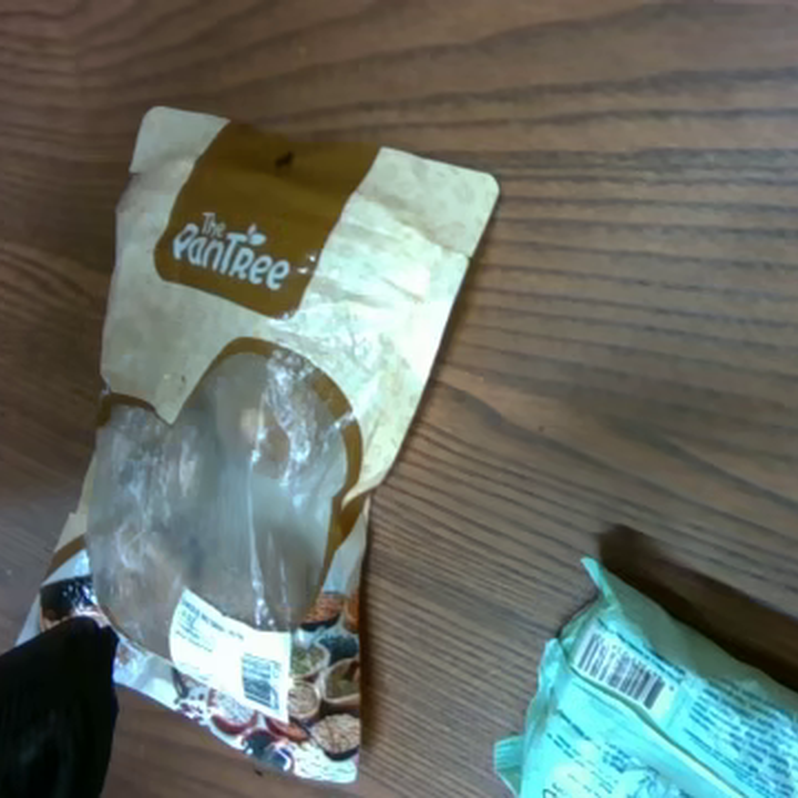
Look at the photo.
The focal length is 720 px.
In the plane at right angles to the fingers, the tool must move to align with the green packet @ [661, 721] by 1.8 inches right and 3.8 inches down.
Projected onto the approach axis, the distance from the fingertips to the green packet @ [661, 721] comes to 2.9 inches.
